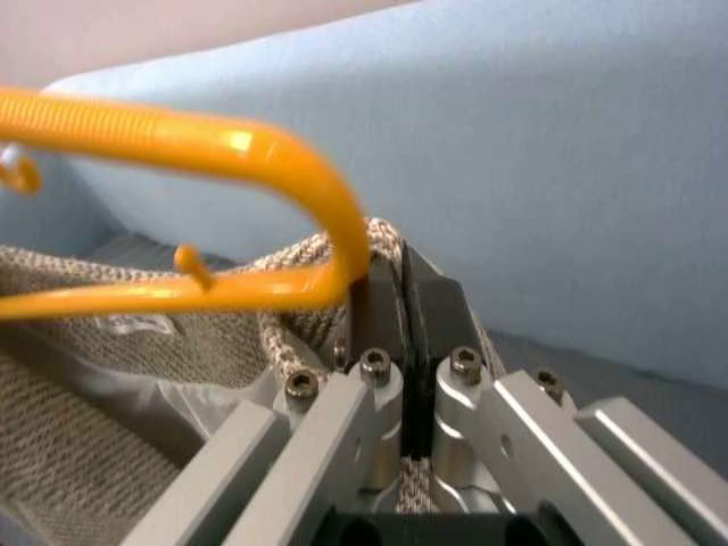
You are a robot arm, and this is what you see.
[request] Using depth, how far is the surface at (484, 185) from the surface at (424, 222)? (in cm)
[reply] Around 11.0cm.
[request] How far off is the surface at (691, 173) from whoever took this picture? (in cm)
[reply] Around 37.1cm.
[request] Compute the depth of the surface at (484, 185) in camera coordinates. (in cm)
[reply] Around 50.0cm.
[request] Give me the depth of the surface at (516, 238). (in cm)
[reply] Around 51.7cm.
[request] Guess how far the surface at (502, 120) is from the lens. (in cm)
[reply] Around 44.9cm.
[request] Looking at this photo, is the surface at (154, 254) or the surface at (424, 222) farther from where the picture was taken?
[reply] The surface at (154, 254).
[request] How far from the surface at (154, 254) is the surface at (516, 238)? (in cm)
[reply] Around 90.1cm.
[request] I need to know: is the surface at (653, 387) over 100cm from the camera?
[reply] Nope.
